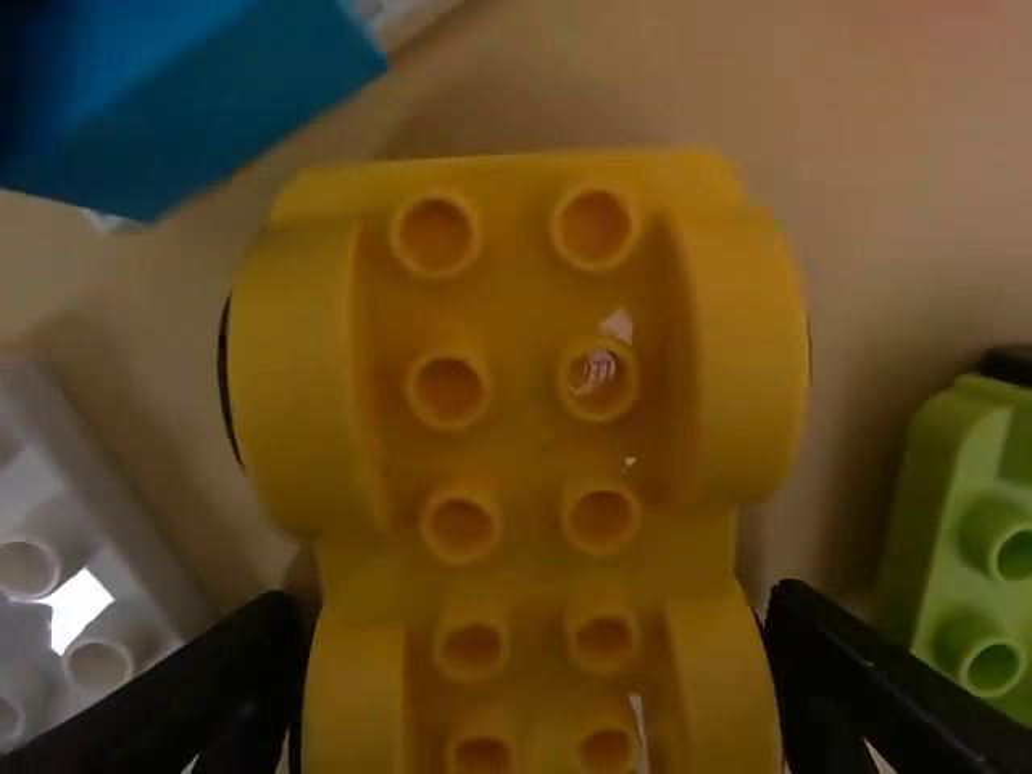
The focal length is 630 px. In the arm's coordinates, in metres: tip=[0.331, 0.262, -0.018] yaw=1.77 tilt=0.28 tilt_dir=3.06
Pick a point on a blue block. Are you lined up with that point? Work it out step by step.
Blue block: pixel (91, 112)
Where the gripper would land: (533, 621)
Offset right in the picture ≈ -0.038 m
Offset up in the picture ≈ 0.064 m
Picture right, in the arm's axes = (cos(yaw), sin(yaw)) = (cos(1.77), sin(1.77)) = (-0.198, 0.980)
Picture up, in the arm's axes = (-sin(yaw), cos(yaw)) = (-0.980, -0.198)
Move = offset right · picture right + offset up · picture up = -0.038 · (-0.198, 0.980) + 0.064 · (-0.980, -0.198) = (-0.055, -0.050) m
Goal = tip + move = (0.331, 0.262) + (-0.055, -0.050) = (0.276, 0.212) m
Distance to move = √((-0.055)² + (-0.050)²) = 0.074 m
Lined up (within 0.02 m)? 0.074 ≥ 0.02, so no
